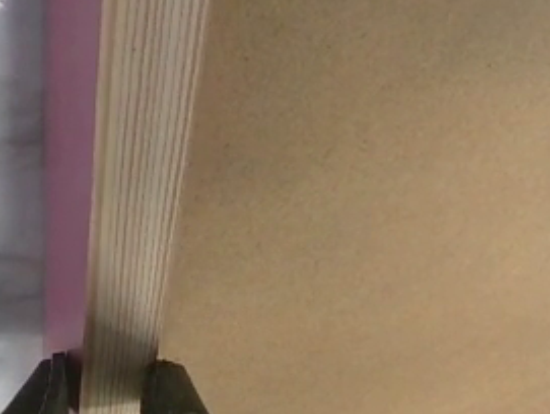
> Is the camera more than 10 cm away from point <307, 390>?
Yes
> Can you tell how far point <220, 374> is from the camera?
17.2 cm
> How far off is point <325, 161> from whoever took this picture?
14.6 cm
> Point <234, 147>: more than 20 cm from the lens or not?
No
